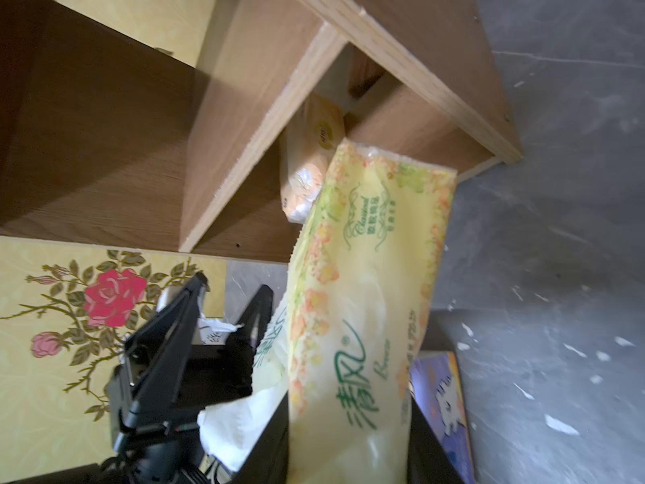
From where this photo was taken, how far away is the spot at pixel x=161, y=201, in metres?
0.328

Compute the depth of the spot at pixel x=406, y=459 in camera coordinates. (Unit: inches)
2.5

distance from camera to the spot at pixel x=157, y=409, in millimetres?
177

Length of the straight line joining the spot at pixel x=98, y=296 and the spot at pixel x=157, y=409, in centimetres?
63.0

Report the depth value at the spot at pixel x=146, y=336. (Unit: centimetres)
20.9

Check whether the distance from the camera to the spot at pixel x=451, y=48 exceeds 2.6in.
Yes

